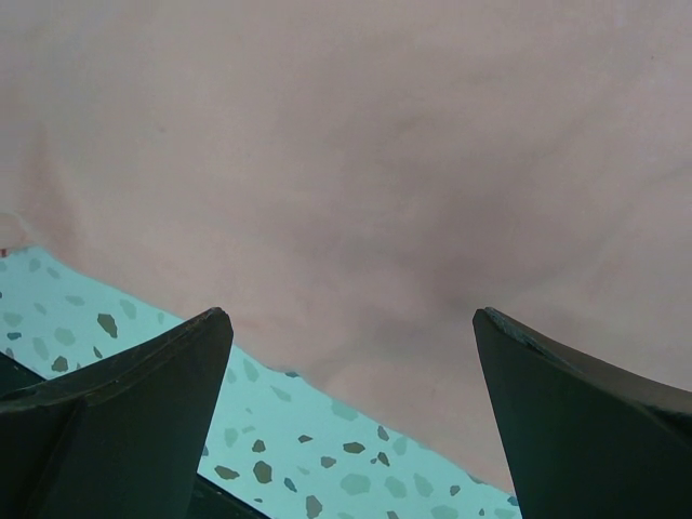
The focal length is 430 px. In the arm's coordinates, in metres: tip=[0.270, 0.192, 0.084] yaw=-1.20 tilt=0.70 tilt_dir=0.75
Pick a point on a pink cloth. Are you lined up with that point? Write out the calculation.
Pink cloth: at (351, 173)
Where the gripper would land if lowered straight down: (395, 268)
Error right in the image ≈ -0.022 m
Error up in the image ≈ 0.047 m
Image right, in the arm's axes = (cos(yaw), sin(yaw)) = (cos(-1.20), sin(-1.20)) = (0.362, -0.932)
Image up, in the arm's axes = (-sin(yaw), cos(yaw)) = (0.932, 0.362)
Move = error right · image right + error up · image up = -0.022 · (0.362, -0.932) + 0.047 · (0.932, 0.362) = (0.036, 0.038) m
Goal = tip + move = (0.270, 0.192) + (0.036, 0.038) = (0.306, 0.230) m
Distance to move = √(0.036² + 0.038²) = 0.052 m
Lined up (within 0.02 m)? 0.052 ≥ 0.02, so no
